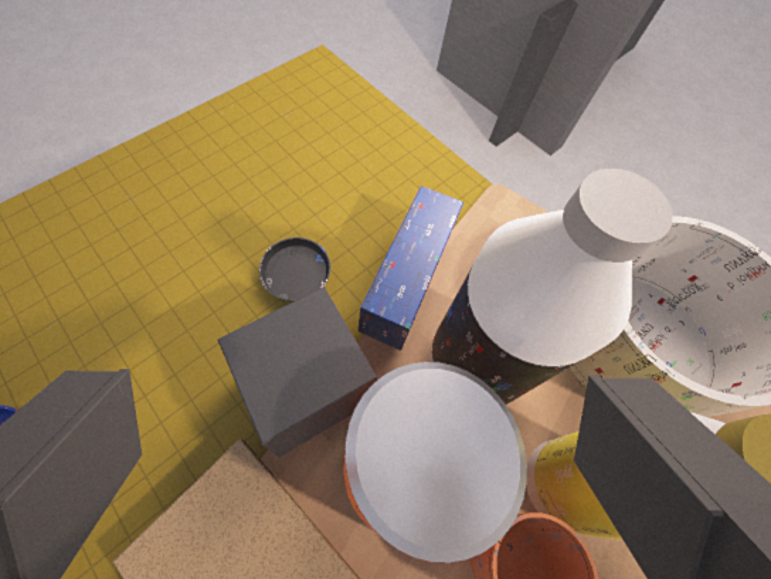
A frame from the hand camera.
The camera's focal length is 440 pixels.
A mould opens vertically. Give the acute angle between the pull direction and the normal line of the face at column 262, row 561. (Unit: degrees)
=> 0
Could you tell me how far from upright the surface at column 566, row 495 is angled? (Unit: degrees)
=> 0
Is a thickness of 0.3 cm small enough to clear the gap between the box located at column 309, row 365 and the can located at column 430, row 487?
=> yes
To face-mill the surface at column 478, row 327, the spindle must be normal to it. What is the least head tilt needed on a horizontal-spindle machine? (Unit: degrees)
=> 0
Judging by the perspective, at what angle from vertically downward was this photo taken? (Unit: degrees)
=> 25
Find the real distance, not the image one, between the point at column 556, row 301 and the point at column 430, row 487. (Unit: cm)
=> 8.6
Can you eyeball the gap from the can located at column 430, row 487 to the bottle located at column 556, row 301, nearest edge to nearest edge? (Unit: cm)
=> 1.6
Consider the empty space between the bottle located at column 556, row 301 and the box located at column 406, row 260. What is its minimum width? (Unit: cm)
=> 1.6
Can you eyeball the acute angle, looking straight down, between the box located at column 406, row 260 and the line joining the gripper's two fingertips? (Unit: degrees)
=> 66
